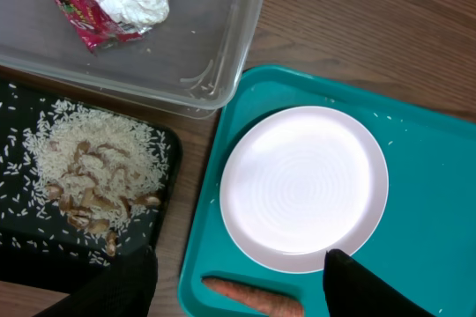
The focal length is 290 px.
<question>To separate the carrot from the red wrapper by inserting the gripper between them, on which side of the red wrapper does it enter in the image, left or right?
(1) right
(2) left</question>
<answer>1</answer>
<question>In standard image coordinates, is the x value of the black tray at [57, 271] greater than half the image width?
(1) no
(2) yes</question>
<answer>1</answer>
